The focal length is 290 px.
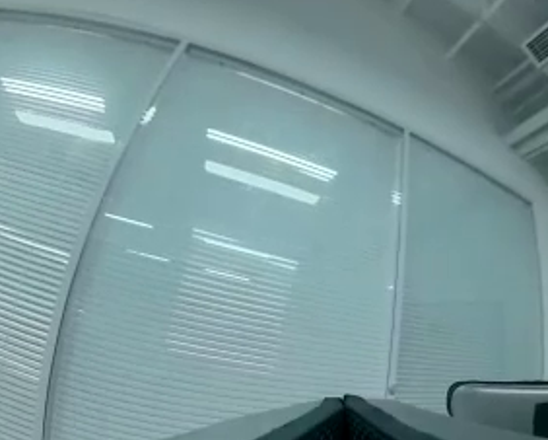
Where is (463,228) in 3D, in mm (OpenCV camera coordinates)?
(909, 25, 1234)

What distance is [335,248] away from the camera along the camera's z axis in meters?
1.046

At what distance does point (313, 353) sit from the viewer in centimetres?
88.9

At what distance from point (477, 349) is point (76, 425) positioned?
4.963 feet

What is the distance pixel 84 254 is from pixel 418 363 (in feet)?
3.964

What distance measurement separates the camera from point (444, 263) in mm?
1131

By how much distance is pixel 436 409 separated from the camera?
0.875 metres

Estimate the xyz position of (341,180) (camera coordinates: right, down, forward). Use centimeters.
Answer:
(26.7, -16.5, 116.6)

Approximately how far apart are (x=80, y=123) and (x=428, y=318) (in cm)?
150.2

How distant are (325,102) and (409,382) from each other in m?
1.239

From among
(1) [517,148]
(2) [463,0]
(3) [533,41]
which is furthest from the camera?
(1) [517,148]

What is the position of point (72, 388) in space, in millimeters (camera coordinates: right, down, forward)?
(-592, 451, 700)

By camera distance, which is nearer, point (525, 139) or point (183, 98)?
point (183, 98)

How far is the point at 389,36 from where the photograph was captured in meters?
1.624

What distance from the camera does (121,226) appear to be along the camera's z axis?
2.967 ft

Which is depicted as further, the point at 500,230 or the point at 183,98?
the point at 500,230

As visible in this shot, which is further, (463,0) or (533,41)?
(463,0)

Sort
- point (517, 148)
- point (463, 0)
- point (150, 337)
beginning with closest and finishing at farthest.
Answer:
point (150, 337) → point (463, 0) → point (517, 148)

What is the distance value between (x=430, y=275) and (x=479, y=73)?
5.952ft

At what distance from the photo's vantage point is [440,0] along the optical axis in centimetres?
158.1

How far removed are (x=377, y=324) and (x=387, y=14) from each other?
198.9 cm

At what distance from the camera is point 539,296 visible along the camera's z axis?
123.2cm

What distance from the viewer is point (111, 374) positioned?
2.443ft
